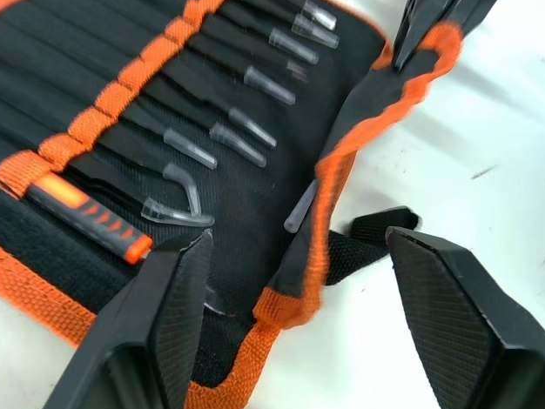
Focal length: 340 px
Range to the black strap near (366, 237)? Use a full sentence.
In camera coordinates, the black strap near (366, 237) has a depth of 0.131 m.

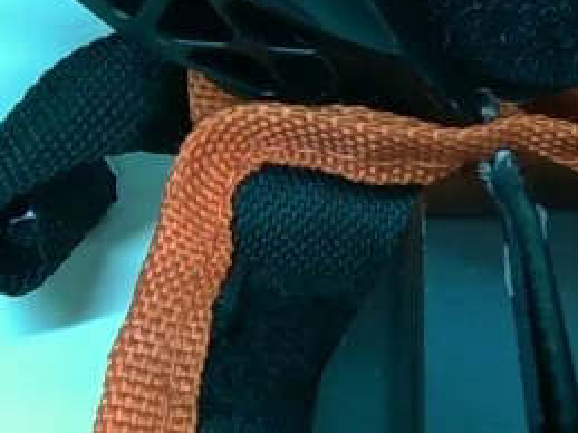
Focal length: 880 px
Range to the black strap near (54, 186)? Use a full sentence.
In camera coordinates, the black strap near (54, 186) has a depth of 0.113 m.

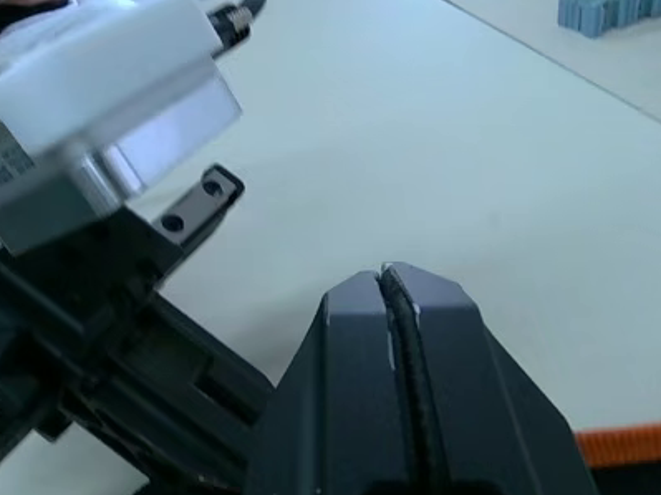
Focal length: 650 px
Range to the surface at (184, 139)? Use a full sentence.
In camera coordinates, the surface at (184, 139) has a depth of 0.119 m.

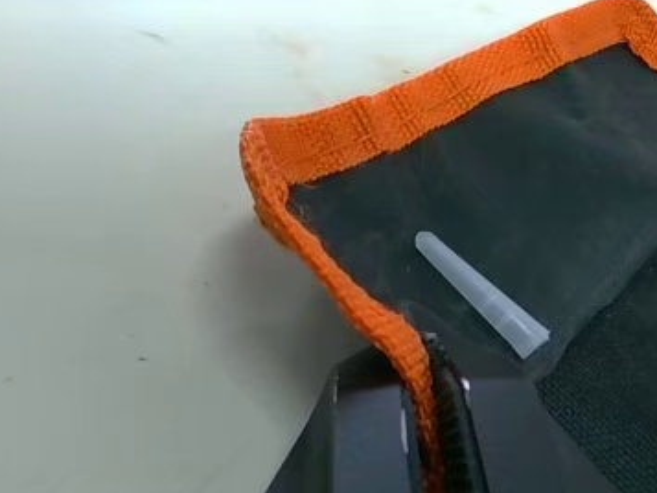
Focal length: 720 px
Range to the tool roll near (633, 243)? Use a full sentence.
In camera coordinates, the tool roll near (633, 243) has a depth of 0.145 m.

